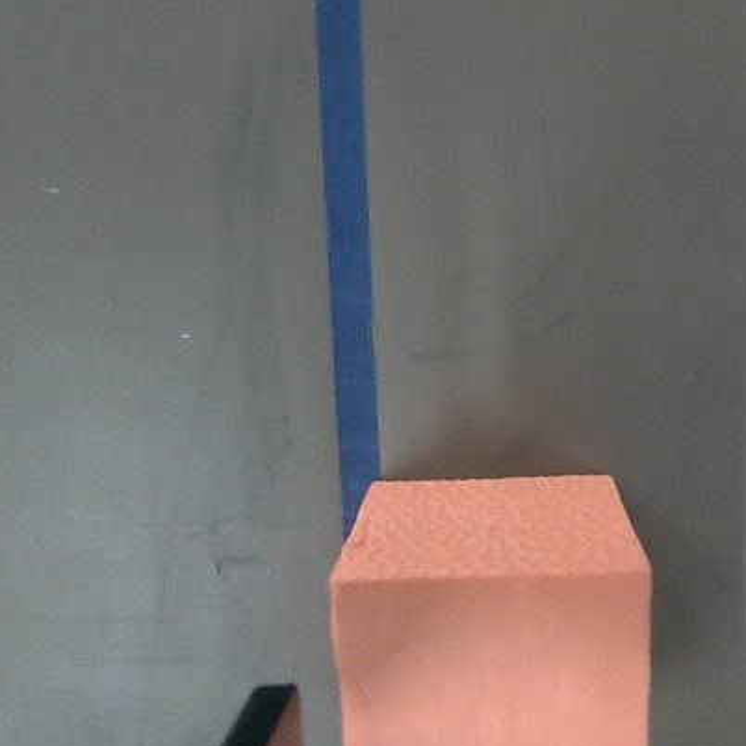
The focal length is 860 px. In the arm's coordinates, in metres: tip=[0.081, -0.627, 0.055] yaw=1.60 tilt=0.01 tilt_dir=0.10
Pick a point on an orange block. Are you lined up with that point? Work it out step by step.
Orange block: pixel (492, 598)
Spot straight below the gripper: (556, 694)
Error right in the picture: about -0.012 m
Error up in the picture: about 0.018 m
Picture right, in the arm's axes = (cos(yaw), sin(yaw)) = (cos(1.60), sin(1.60)) = (-0.029, 1.000)
Picture up, in the arm's axes = (-sin(yaw), cos(yaw)) = (-1.000, -0.029)
Move = error right * picture right + error up * picture up = -0.012 * (-0.029, 1.000) + 0.018 * (-1.000, -0.029) = (-0.018, -0.013) m
Target = tip + move = (0.081, -0.627) + (-0.018, -0.013) = (0.063, -0.640) m
Distance to move = sqrt((-0.018)^2 + (-0.013)^2) = 0.022 m
Lined up (within 0.02 m)? 0.022 >= 0.02, so no
